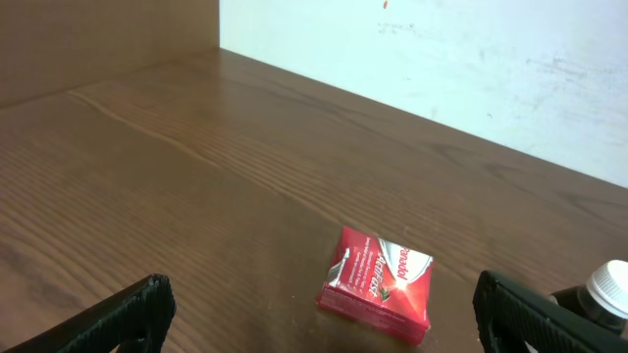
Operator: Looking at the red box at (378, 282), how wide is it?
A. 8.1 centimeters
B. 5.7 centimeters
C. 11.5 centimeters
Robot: A
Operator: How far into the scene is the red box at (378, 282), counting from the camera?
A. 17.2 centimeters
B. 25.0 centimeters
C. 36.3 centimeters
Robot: B
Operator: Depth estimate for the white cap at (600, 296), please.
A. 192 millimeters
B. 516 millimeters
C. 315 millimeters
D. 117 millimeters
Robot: A
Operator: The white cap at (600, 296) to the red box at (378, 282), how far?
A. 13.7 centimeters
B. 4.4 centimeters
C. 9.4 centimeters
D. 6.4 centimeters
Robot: A
